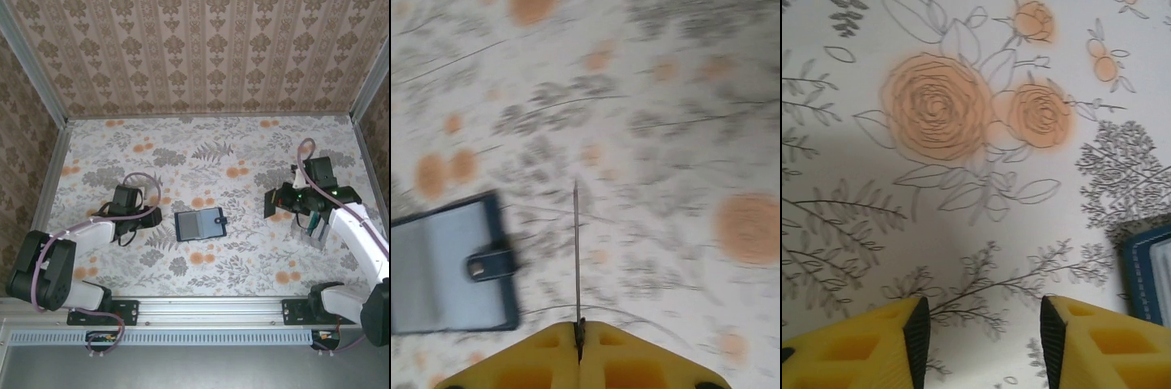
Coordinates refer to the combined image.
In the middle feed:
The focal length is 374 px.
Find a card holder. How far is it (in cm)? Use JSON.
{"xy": [445, 265], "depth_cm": 31.4}
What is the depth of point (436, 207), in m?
0.325
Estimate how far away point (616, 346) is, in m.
0.076
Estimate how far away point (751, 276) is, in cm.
20.0
